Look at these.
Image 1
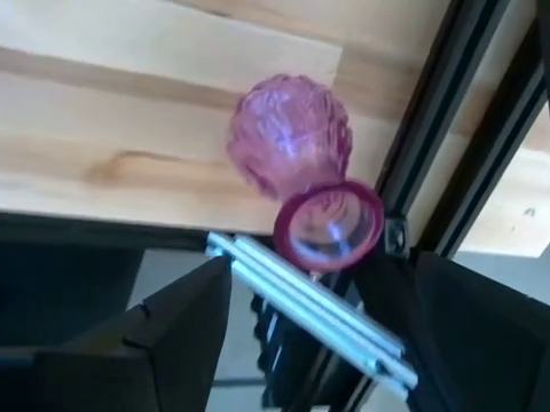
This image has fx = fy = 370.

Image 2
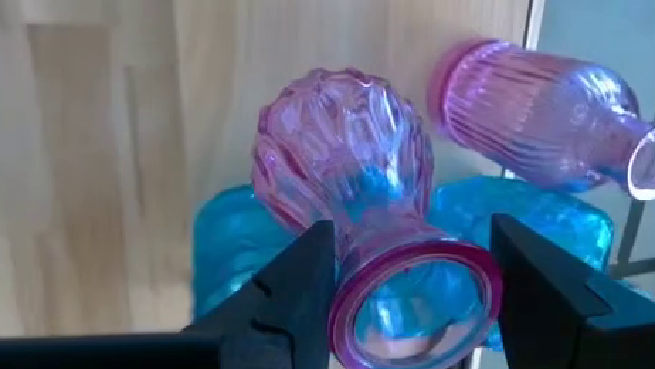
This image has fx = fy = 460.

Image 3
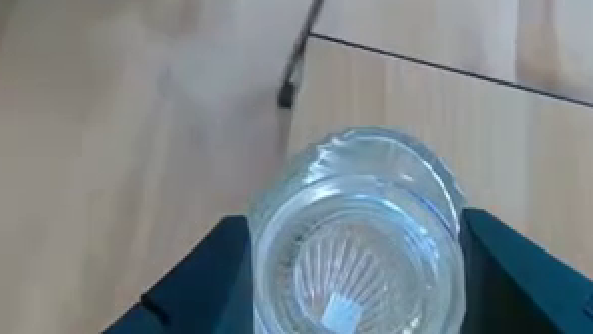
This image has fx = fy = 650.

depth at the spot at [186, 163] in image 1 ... 22 cm.
